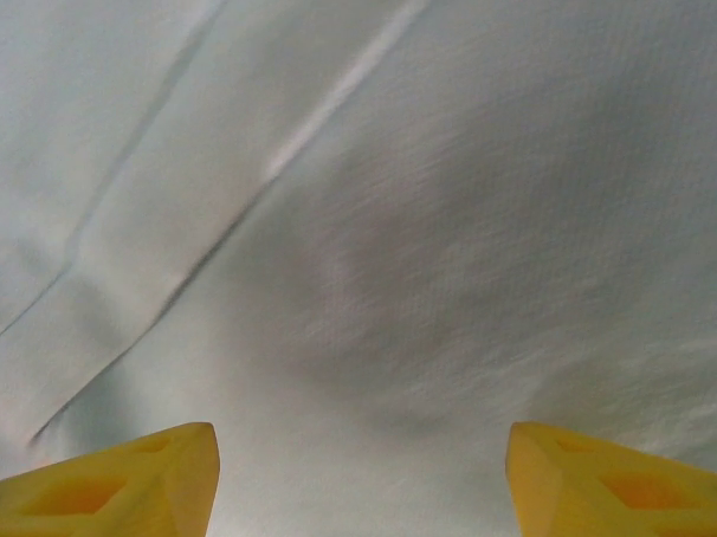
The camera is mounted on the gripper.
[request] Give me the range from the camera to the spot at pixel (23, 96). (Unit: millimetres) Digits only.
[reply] 105
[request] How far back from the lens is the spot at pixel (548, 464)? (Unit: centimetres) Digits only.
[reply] 7.5
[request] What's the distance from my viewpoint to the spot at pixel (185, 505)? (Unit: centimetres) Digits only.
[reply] 7.8
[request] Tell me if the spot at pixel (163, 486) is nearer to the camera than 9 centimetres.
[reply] yes
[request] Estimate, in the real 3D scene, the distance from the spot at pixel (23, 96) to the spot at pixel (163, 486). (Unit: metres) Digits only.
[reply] 0.093
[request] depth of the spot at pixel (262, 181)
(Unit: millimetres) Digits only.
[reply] 95
